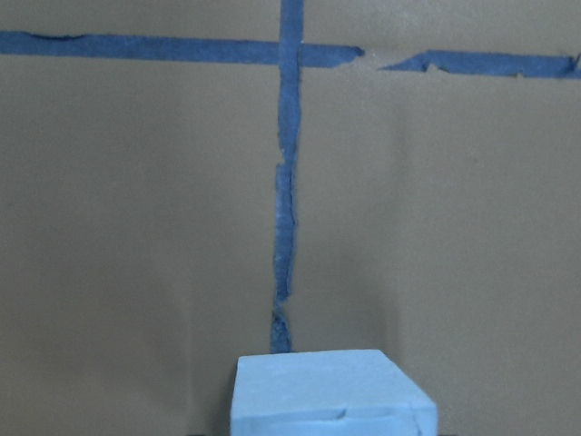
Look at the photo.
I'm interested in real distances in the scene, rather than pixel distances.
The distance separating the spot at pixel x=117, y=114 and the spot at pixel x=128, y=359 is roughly 10.2 cm.
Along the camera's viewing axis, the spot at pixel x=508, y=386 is 18.4 cm out.
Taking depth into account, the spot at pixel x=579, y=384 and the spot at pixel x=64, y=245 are 23.1 cm apart.
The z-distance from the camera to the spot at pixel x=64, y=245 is 17.5 cm.
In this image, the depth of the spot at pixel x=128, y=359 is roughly 17.5 cm.
